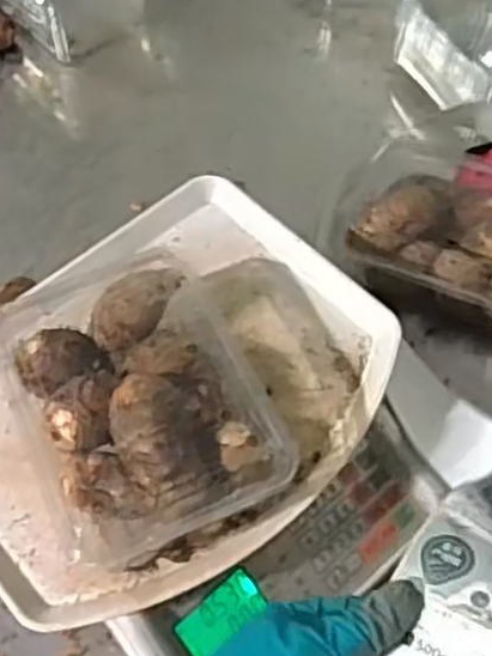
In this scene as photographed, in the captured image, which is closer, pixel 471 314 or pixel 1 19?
pixel 471 314

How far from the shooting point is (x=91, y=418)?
464 millimetres

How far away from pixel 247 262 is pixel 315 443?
14.4 centimetres

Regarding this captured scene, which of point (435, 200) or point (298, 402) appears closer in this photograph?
point (298, 402)

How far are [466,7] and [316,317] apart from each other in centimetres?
50.1

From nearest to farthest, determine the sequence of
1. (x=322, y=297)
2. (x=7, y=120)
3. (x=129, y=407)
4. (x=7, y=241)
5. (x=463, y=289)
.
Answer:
(x=129, y=407) → (x=322, y=297) → (x=463, y=289) → (x=7, y=241) → (x=7, y=120)

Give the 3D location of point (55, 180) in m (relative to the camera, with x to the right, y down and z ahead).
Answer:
(-0.176, -0.137, 0.766)

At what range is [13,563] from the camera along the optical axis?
1.536 ft

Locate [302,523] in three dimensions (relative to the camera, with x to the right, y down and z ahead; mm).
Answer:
(35, 125, 542)

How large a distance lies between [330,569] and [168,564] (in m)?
0.12

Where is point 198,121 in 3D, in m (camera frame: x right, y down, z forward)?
(-0.048, -0.204, 0.830)

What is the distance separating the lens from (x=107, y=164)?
789mm

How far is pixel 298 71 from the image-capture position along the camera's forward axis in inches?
33.78

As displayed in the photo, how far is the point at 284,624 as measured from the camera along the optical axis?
36.1cm

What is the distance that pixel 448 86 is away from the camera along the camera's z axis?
77.2cm

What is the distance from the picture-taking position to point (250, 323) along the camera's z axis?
562 millimetres

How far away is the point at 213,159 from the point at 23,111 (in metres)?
0.21

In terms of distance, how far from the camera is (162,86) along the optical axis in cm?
85.7

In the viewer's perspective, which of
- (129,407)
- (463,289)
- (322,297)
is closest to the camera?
(129,407)

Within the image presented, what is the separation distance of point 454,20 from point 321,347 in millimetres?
508

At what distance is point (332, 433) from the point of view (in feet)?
1.70

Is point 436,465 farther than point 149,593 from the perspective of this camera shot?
Yes

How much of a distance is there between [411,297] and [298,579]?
0.956 feet
